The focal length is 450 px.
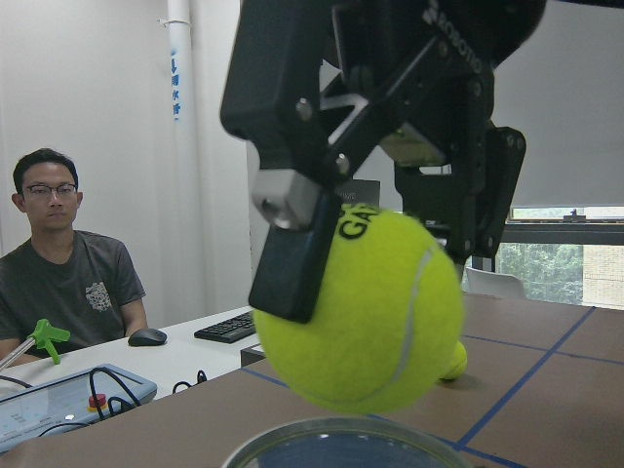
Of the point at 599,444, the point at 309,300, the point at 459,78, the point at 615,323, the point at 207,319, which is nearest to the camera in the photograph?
the point at 309,300

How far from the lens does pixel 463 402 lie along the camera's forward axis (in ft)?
2.07

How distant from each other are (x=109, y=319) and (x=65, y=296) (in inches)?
6.14

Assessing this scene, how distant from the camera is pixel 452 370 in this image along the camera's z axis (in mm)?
691

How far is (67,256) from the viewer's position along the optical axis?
4.847ft

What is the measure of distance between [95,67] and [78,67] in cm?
8.5

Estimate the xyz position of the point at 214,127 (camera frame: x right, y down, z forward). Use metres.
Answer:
(-0.534, -0.598, 2.489)

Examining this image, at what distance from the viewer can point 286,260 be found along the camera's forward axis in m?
0.13

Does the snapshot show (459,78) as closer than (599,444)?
Yes

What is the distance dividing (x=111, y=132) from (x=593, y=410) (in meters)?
2.50

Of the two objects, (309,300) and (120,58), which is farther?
(120,58)

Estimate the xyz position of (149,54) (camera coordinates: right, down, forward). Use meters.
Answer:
(-0.934, -1.046, 2.598)

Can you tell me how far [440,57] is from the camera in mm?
157

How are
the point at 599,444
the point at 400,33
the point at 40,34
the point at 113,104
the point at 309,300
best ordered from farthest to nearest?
the point at 113,104, the point at 40,34, the point at 599,444, the point at 400,33, the point at 309,300

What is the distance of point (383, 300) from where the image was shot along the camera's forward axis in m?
0.12

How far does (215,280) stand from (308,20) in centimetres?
255.0

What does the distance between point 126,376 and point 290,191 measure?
96.3 cm

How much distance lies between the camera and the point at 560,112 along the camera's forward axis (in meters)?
2.34

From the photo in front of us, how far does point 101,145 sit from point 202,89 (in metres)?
0.62

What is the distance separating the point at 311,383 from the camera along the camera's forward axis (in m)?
0.13

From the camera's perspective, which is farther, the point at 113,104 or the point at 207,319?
the point at 113,104

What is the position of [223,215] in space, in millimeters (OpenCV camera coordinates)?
(-491, -111, 2512)

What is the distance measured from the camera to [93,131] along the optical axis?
7.852 feet
